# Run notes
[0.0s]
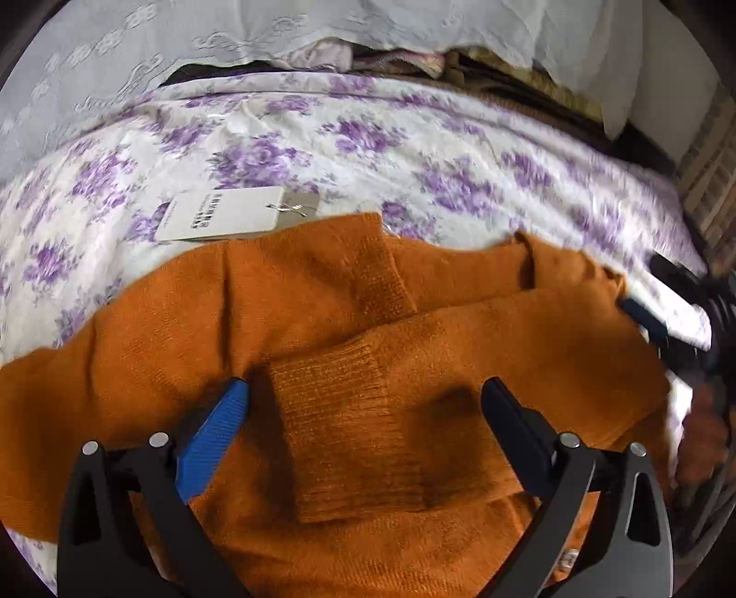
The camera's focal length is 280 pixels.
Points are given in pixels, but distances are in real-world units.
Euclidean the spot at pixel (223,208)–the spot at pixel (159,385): 4.6 inches
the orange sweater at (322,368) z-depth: 4.2 inches
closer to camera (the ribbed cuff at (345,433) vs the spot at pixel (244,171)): the ribbed cuff at (345,433)
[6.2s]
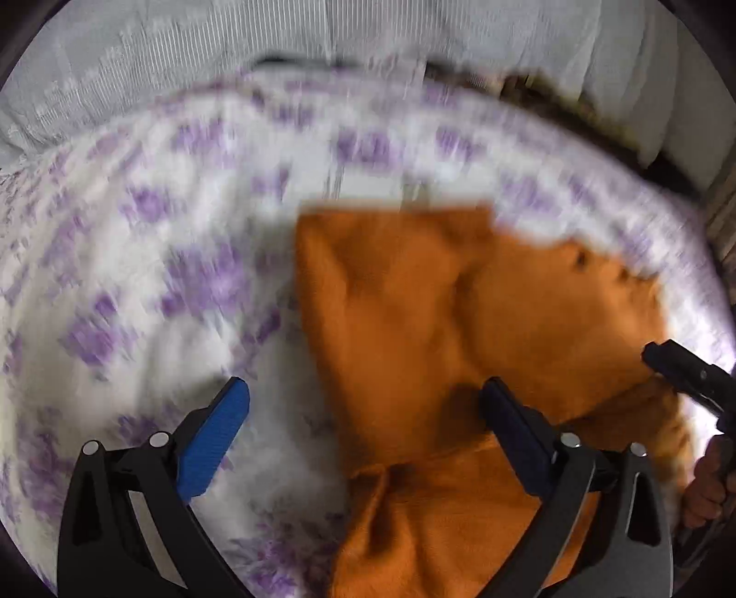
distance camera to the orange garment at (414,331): 4.7 inches
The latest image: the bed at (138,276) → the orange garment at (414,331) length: 6.1 inches
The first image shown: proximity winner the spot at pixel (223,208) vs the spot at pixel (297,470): the spot at pixel (297,470)
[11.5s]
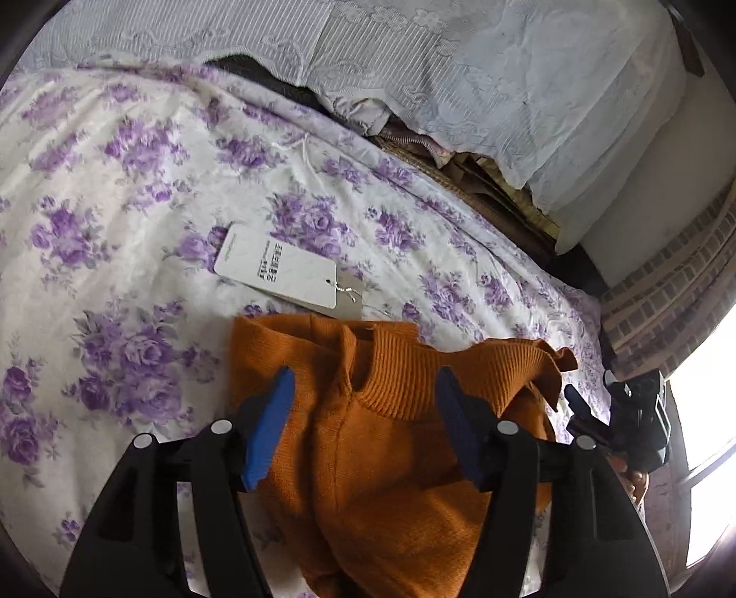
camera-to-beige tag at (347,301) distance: 8.0 inches
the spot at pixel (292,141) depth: 9.2 inches
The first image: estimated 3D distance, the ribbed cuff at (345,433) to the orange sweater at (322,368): 1.0 inches
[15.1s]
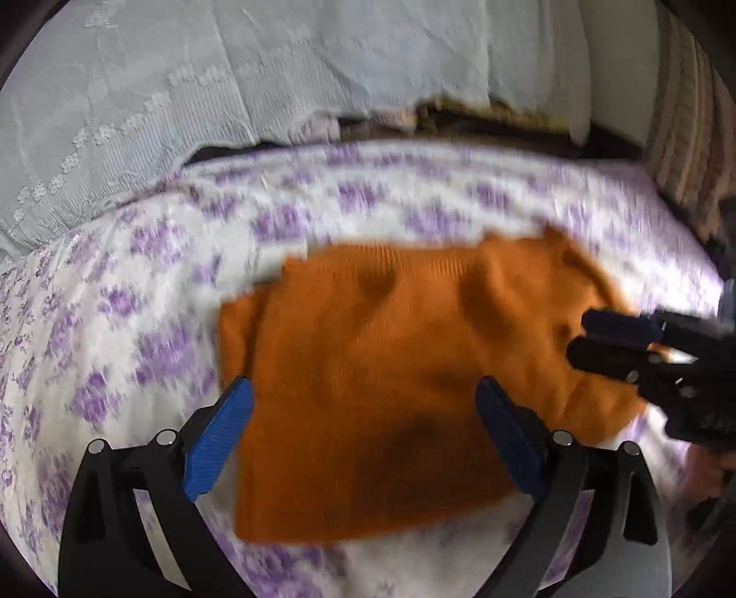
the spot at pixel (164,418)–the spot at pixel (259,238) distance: 7.5 inches
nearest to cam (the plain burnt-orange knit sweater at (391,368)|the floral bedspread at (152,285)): the plain burnt-orange knit sweater
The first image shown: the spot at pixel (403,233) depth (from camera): 6.6 inches
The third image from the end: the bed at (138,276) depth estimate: 4.9 inches
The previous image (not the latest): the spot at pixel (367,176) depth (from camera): 10.7 inches
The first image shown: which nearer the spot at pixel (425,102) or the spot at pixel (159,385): the spot at pixel (159,385)
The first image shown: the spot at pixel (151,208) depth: 6.0 inches
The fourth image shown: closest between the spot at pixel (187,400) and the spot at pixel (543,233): the spot at pixel (187,400)
